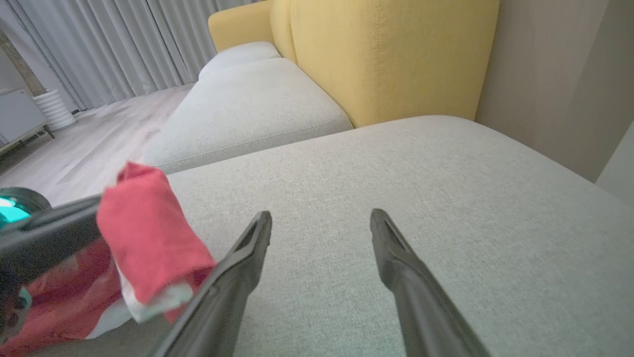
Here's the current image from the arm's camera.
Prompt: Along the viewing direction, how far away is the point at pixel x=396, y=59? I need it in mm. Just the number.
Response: 504

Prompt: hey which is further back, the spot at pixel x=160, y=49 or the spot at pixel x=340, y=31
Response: spot at pixel x=160, y=49

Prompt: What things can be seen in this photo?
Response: There is a sofa, some red and white fabric, gripper fingers, a curtain, a white pot and a pale wooden floor.

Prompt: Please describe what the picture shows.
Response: A robotic gripper is held over a light seat in a room, with red and white fabric at the left and a curtain in the background.

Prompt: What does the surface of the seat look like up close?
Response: It has a fine, woven-looking texture with small flecks.

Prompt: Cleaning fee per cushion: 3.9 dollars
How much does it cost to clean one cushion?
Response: Cleaning one cushion costs 3.9 dollars.

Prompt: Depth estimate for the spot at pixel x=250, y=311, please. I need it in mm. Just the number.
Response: 206

